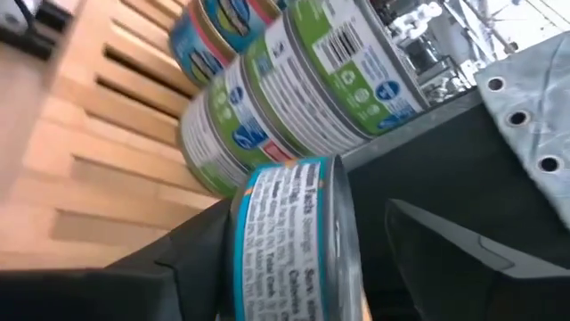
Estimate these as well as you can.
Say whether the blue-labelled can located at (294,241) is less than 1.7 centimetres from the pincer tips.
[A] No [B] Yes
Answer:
A
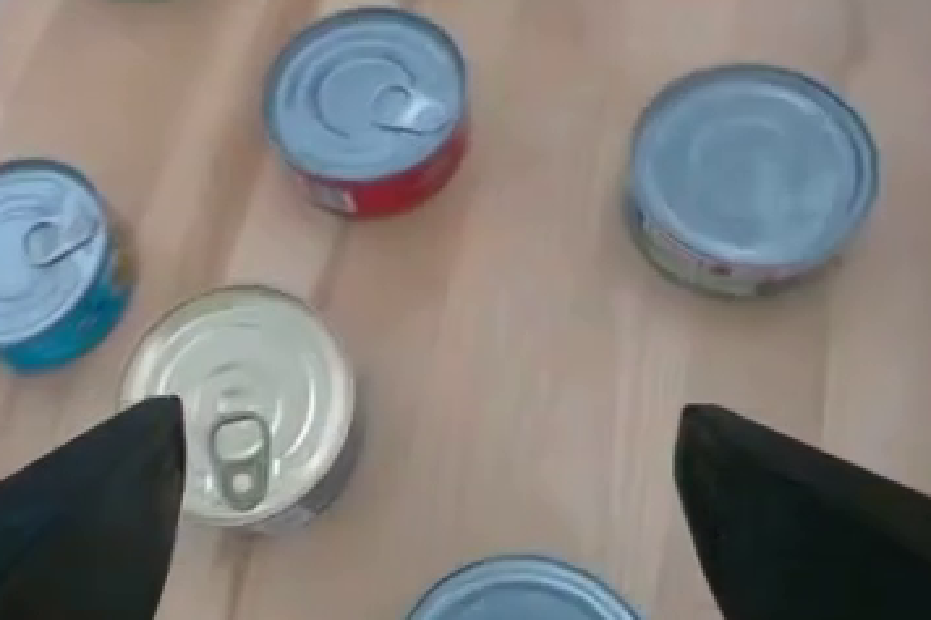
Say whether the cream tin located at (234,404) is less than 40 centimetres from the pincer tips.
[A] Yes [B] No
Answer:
A
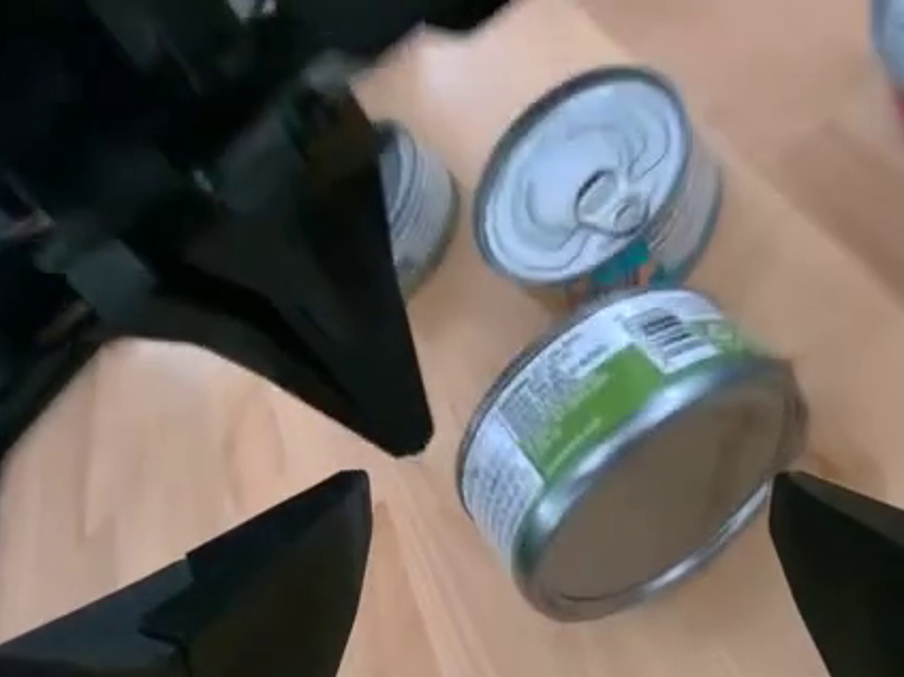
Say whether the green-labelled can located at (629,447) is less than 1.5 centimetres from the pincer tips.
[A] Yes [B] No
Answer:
B
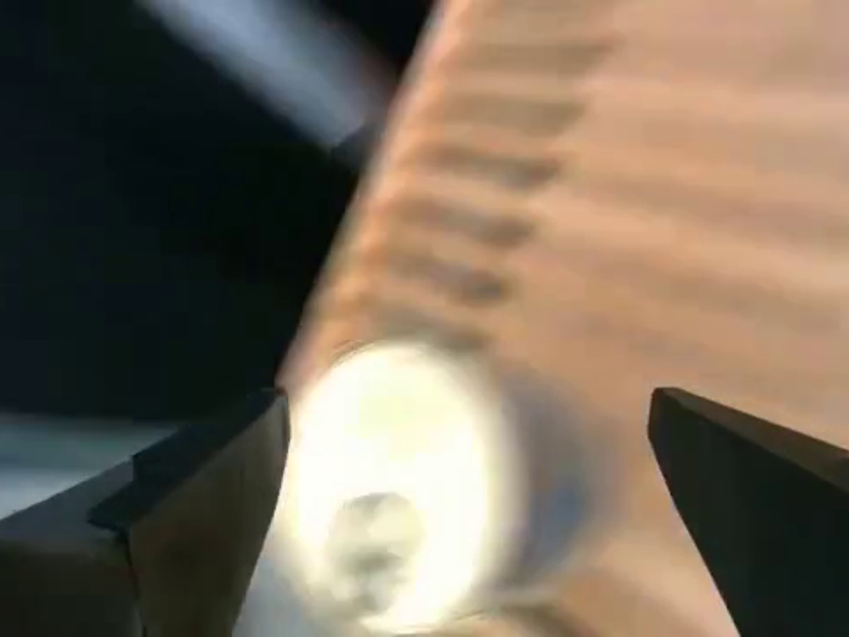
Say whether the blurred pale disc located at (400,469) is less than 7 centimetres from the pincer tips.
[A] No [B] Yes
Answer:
B
